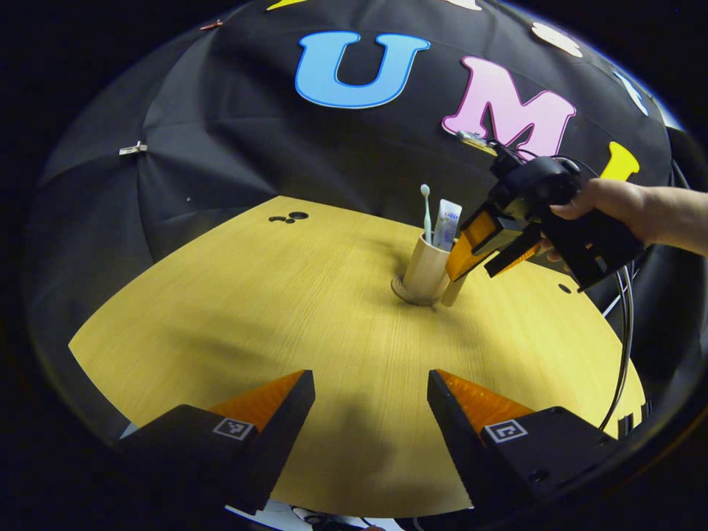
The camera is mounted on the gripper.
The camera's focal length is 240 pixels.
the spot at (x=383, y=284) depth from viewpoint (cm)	39.0
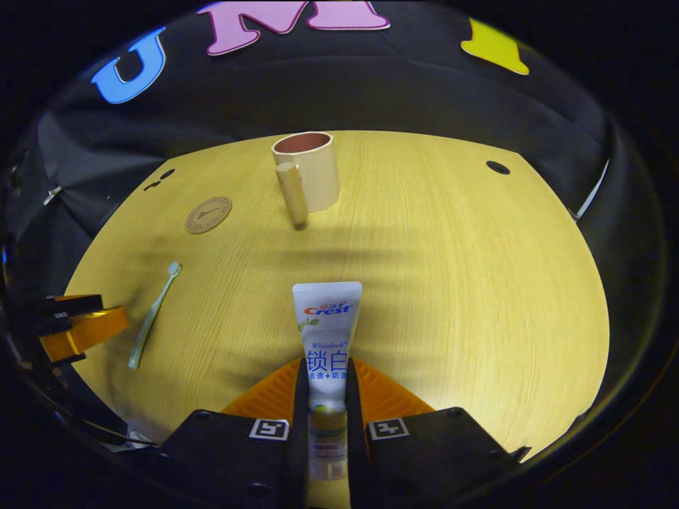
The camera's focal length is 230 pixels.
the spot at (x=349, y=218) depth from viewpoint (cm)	29.4
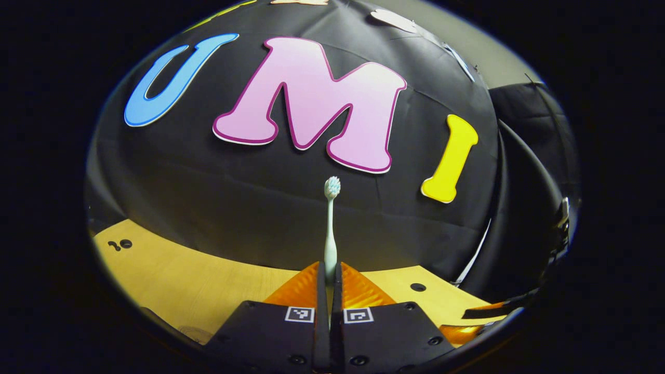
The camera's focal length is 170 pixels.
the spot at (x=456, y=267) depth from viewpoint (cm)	54.9
